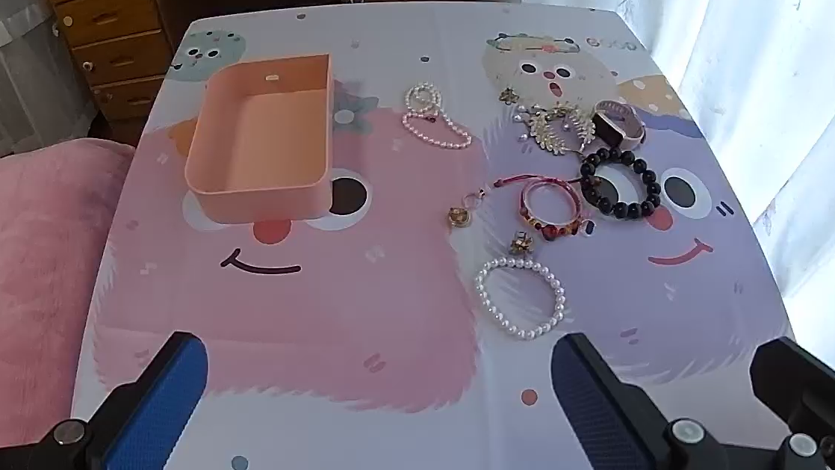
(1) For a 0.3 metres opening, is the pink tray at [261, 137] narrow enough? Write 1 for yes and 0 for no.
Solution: 1
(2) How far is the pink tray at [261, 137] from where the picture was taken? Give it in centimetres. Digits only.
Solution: 46.5
